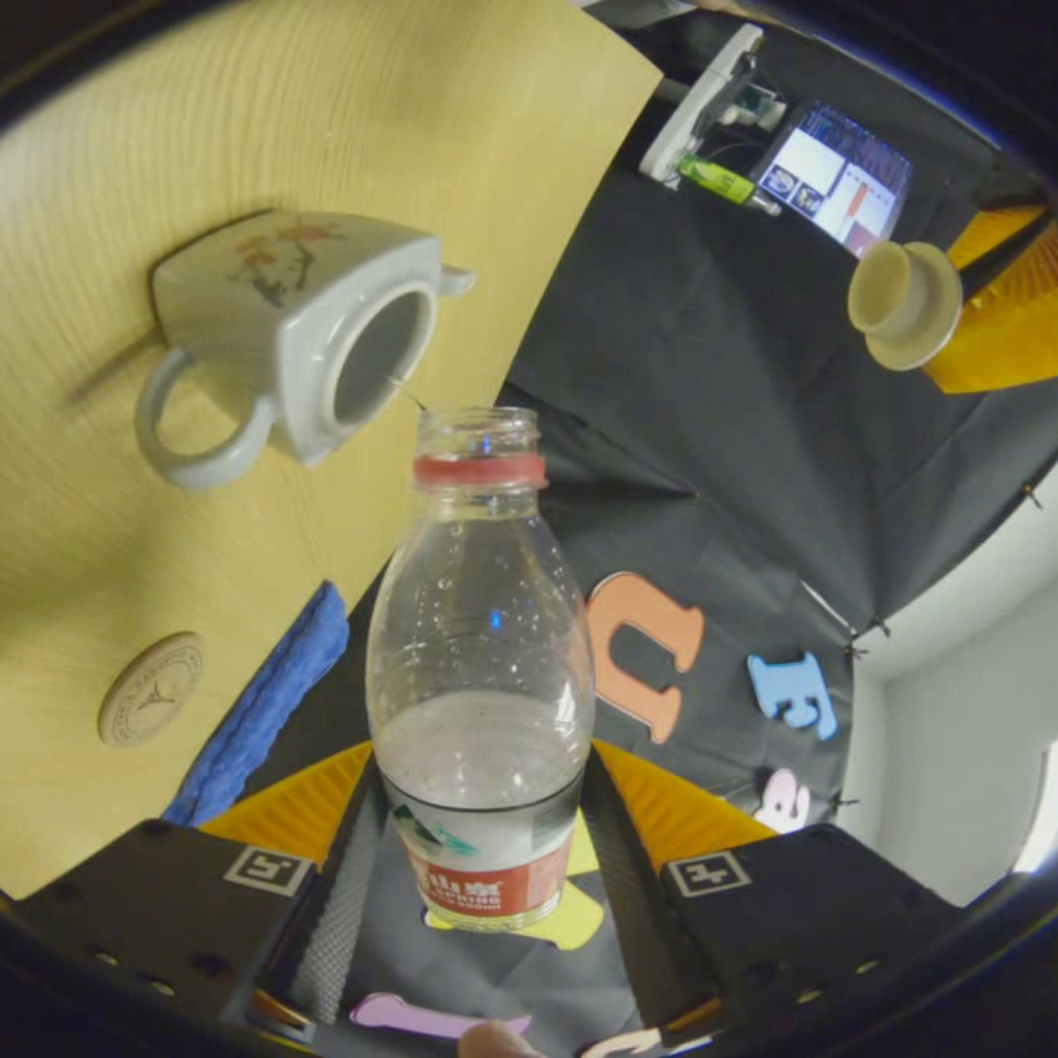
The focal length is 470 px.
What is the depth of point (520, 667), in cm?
10.3
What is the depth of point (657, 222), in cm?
75.5
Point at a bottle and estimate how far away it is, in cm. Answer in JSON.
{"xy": [478, 663], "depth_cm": 10.2}
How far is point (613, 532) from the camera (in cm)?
99.4
